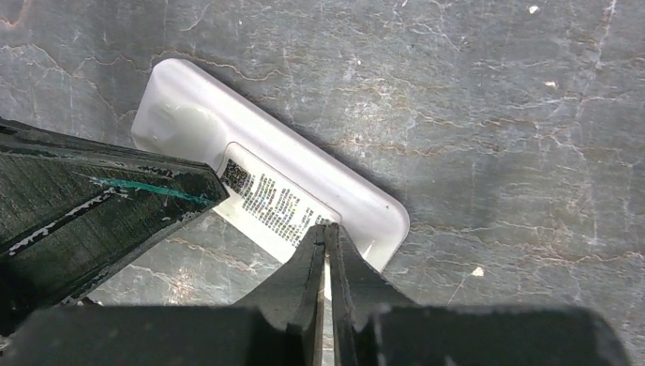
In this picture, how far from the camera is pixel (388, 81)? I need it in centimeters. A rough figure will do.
16 centimeters
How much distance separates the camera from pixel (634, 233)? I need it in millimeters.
135 millimeters
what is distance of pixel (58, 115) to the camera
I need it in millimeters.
233 millimeters
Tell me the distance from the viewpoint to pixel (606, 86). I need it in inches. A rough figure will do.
5 inches
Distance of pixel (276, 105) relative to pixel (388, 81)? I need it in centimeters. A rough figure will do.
5 centimeters
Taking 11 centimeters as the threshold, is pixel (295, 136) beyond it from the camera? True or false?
True
